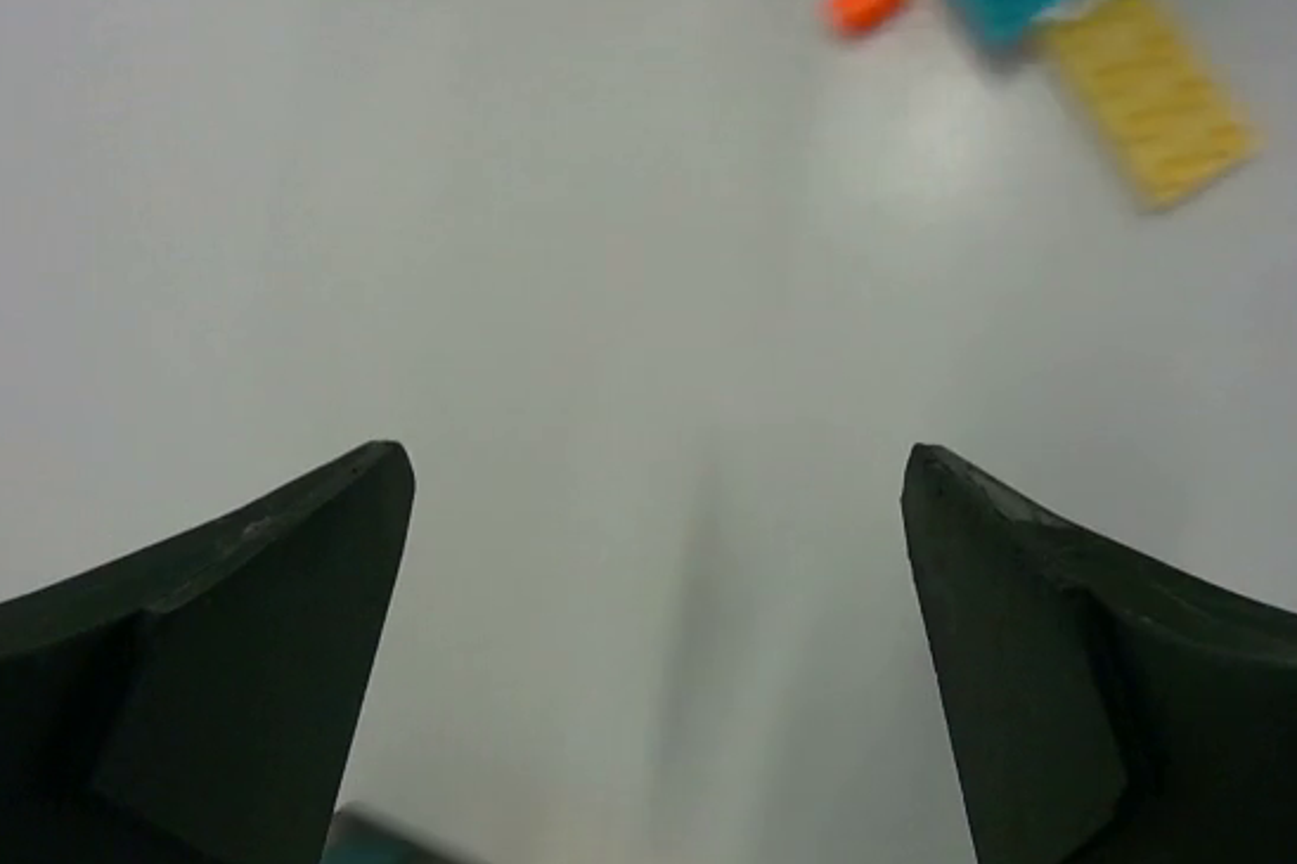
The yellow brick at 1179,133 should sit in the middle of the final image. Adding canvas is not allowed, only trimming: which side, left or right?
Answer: Left.
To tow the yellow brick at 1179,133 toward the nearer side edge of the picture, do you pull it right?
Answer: Yes.
